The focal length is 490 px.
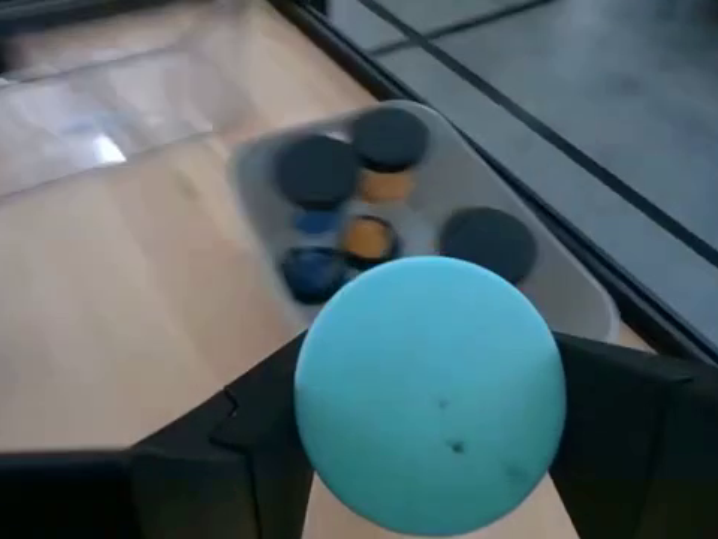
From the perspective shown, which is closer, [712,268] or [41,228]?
[41,228]

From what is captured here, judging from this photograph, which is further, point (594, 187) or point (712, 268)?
point (594, 187)

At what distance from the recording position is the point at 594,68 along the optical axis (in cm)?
213.8

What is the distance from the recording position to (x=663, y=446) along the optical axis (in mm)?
57

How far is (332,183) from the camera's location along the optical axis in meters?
0.239

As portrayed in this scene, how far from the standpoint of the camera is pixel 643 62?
7.246ft

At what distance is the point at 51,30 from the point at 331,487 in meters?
0.559

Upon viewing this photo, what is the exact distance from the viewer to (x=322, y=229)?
0.257 m

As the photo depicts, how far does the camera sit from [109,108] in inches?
16.31

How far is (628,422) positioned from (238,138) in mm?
388

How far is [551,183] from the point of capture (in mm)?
1667

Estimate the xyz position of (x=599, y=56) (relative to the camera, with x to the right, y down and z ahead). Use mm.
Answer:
(1116, -991, 2205)

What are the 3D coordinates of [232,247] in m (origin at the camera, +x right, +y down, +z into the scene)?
(-0.086, -0.015, 0.338)

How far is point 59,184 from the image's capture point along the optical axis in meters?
0.360

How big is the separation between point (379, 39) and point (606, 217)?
1.249 meters

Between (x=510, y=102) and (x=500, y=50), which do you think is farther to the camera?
(x=500, y=50)

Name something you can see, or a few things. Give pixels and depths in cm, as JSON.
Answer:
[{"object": "teal-capped timer", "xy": [427, 393], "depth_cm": 7.7}]
